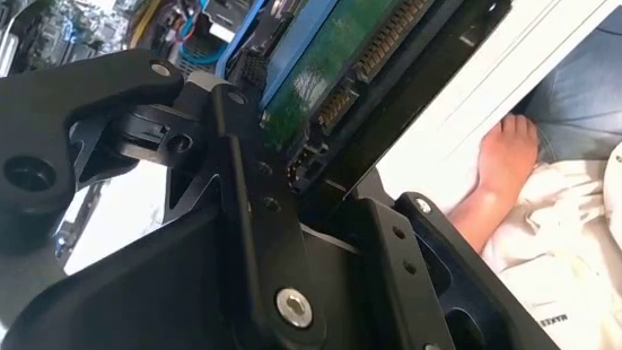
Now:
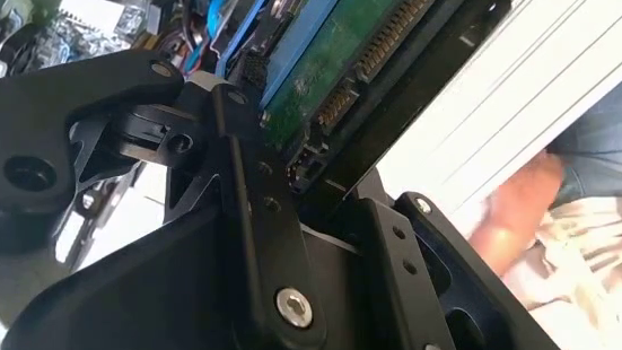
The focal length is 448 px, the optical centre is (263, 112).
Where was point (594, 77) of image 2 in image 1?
[553, 41]
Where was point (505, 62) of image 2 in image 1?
hidden
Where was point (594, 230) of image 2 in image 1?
[568, 191]
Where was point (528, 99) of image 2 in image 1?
[495, 64]
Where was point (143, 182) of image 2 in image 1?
hidden
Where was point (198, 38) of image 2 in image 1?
[191, 11]
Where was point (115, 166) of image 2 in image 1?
on the gripper
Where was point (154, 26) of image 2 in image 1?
out of view
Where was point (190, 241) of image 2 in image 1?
on the gripper
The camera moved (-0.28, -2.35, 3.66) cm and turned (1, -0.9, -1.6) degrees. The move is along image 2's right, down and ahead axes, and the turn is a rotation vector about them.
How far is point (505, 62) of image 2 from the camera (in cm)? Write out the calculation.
Match in image 1: hidden, so can't triangulate
Depth by eye ≈ 41.1 cm
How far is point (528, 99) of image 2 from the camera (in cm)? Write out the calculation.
Match in image 1: (495, 64)
Lens distortion: small
Corrected for the turn = (495, 64) rotated by (-1, 0.9, 1.6) degrees = (505, 78)
Disparity in x = 505 - 528 = -23 px
Pixels from centre = 505 - 263 = 242 px
Depth = (focal length × move right - pixels from centre × move ahead) / disparity = (448 × (-0.28) - 242 × 3.66) / (-23) = (-125.44 - 885.72) / (-23) = -1011.16 / (-23) = 44.0 cm
